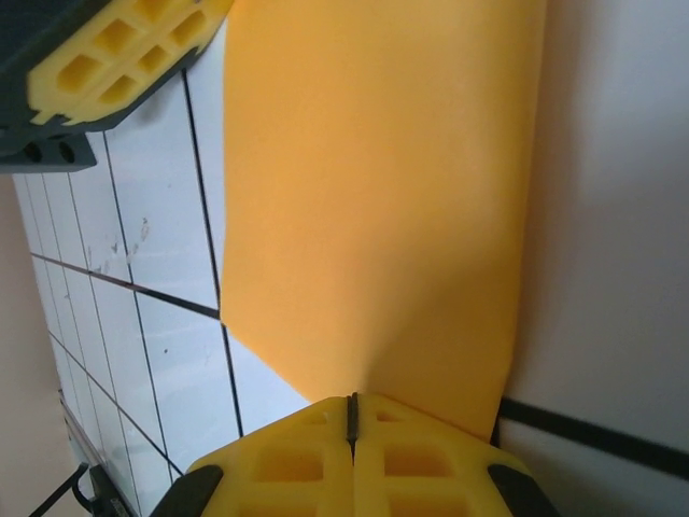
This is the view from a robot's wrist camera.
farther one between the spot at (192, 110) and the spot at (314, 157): the spot at (192, 110)
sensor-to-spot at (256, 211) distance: 0.12 m
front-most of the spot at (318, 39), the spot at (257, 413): the spot at (318, 39)
